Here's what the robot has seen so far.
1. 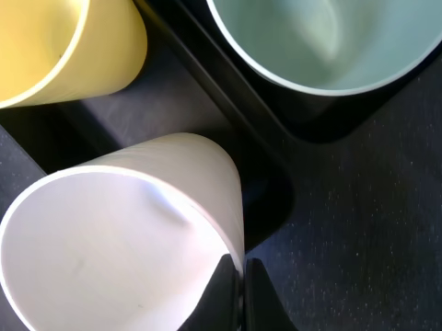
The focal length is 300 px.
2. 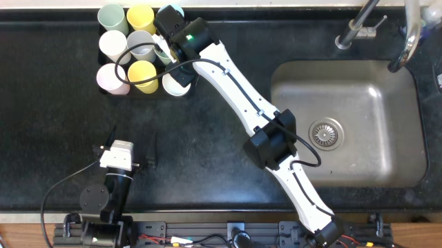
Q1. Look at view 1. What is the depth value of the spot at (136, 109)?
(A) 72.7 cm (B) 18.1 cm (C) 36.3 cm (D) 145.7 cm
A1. B

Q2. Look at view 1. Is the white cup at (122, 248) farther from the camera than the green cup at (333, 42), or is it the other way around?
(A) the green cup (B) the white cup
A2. A

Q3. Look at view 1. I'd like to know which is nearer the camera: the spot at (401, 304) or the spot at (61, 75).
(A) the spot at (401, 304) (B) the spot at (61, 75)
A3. B

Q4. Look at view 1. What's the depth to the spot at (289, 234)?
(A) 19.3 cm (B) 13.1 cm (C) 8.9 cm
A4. A

